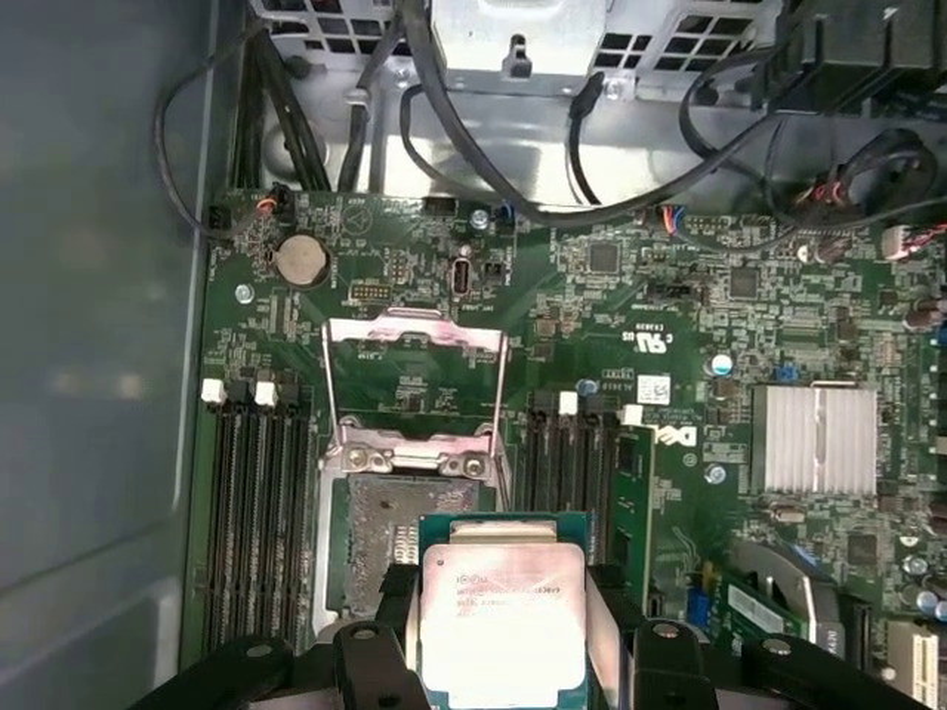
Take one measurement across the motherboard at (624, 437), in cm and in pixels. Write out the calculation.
Real size ≈ 29.9 cm
Endpoints: (198, 428), (936, 445)
Size in the image = √((936 - 198)² + (445 - 428)²) = 738 px
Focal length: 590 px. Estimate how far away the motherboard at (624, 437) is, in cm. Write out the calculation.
Depth = focal length · real size / size in the image = 590 · 29.9 / 738 = 23.9 cm
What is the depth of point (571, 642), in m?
0.15
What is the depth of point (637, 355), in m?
0.24
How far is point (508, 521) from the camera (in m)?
0.16
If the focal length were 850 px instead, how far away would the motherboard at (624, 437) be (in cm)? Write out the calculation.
Depth = focal length · real size / size in the image = 850 · 29.9 / 738 = 34.4 cm
